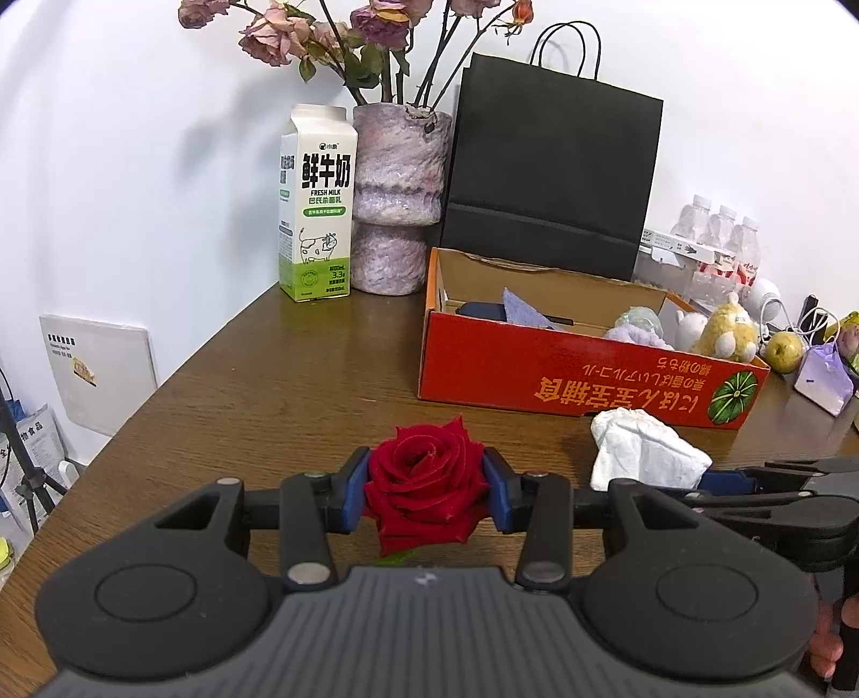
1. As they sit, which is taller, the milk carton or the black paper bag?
The black paper bag
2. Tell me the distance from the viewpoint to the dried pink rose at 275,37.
About 27 centimeters
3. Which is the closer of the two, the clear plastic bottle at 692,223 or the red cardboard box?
The red cardboard box
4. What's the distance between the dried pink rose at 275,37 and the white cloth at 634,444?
About 45 centimeters
